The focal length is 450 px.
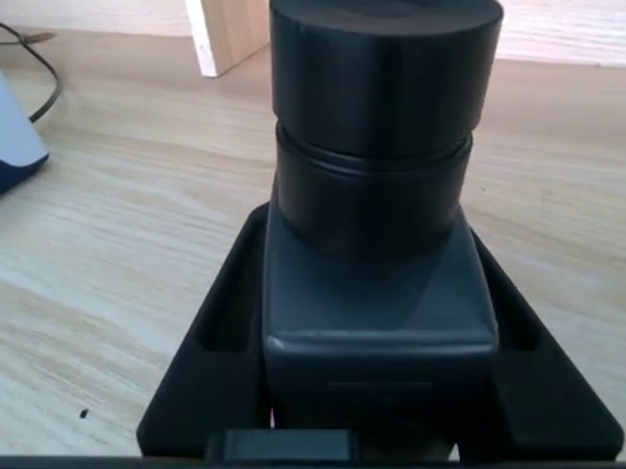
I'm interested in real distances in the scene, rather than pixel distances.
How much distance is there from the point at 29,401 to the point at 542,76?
15.66 inches

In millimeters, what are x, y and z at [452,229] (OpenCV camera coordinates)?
(27, -1, 86)

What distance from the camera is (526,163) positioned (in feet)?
0.871

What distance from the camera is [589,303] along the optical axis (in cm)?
18.4

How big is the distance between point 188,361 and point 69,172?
0.916 ft

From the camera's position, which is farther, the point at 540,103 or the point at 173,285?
the point at 540,103

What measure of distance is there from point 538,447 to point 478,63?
56 millimetres

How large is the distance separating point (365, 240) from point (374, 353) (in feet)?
0.063

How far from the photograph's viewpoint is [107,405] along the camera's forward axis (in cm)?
16.9

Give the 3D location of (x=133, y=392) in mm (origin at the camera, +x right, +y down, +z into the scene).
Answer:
(-69, 61, 172)

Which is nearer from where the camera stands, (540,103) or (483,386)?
(483,386)

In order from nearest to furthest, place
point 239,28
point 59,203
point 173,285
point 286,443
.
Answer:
point 286,443
point 173,285
point 59,203
point 239,28

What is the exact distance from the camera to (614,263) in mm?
199

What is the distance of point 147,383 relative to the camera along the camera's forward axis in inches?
6.86

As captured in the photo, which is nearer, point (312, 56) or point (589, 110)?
point (312, 56)

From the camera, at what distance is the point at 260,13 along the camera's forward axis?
1.487 feet

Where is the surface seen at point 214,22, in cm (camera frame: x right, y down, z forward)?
(-8.9, -19.1, 40.3)

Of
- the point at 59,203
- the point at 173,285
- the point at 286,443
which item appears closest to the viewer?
the point at 286,443

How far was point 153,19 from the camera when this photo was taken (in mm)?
540

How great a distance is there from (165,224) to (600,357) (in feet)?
0.707

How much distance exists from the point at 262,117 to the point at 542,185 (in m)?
0.204

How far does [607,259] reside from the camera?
20.1 centimetres

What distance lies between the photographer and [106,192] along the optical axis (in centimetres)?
28.3
